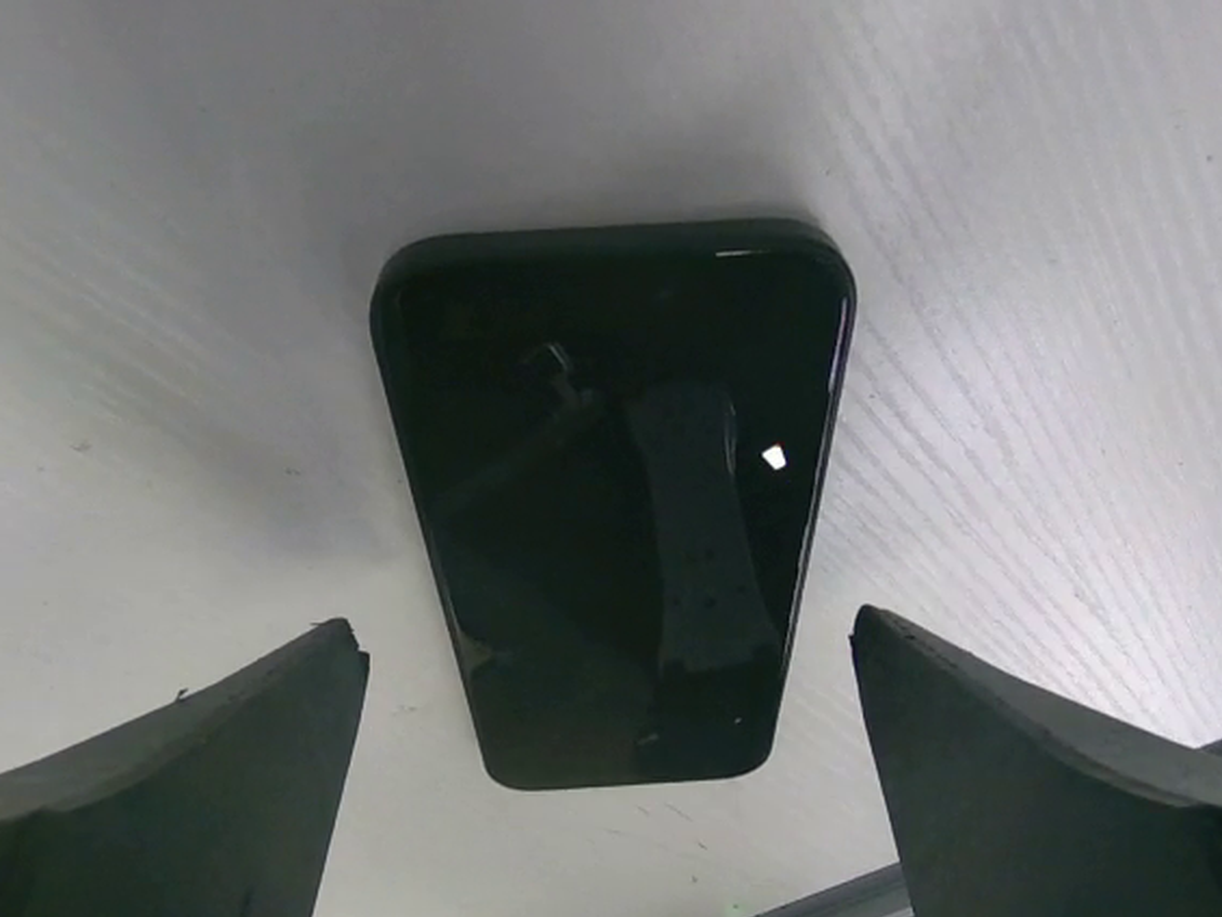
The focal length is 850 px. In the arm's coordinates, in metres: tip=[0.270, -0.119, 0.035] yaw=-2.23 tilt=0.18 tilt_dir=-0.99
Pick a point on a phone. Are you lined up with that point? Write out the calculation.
Phone: at (615, 394)
Where the gripper would land: (602, 567)
Error right in the picture ≈ 0.003 m
Error up in the picture ≈ 0.039 m
Picture right, in the arm's axes = (cos(yaw), sin(yaw)) = (cos(-2.23), sin(-2.23)) = (-0.612, -0.790)
Picture up, in the arm's axes = (-sin(yaw), cos(yaw)) = (0.790, -0.612)
Move = error right × picture right + error up × picture up = 0.003 × (-0.612, -0.790) + 0.039 × (0.790, -0.612) = (0.029, -0.026) m
New position = tip + move = (0.270, -0.119) + (0.029, -0.026) = (0.299, -0.145) m
Length of the move = √(0.029² + (-0.026)²) = 0.039 m
Lined up (within 0.02 m)? 0.039 ≥ 0.02, so no
